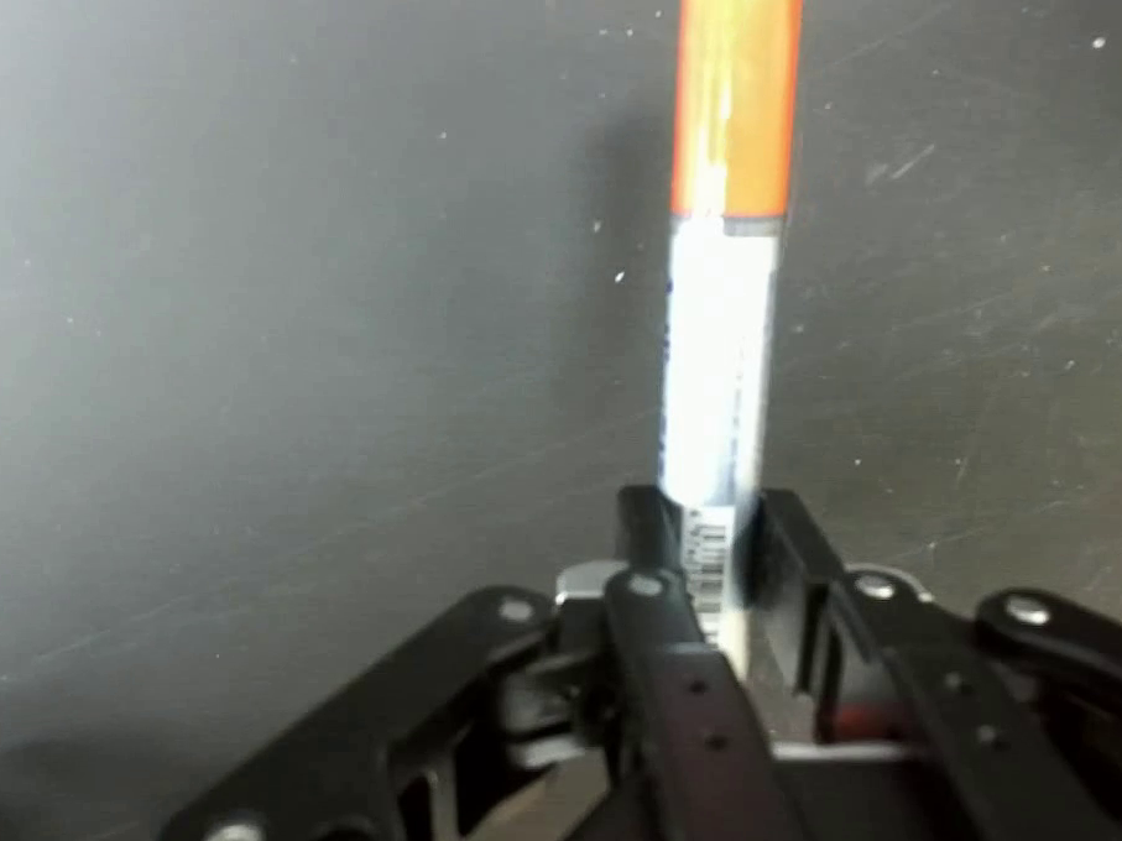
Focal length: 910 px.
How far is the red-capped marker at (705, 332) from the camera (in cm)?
15.6
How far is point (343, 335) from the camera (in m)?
0.212
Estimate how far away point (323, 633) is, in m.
0.244
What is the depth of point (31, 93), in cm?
18.3
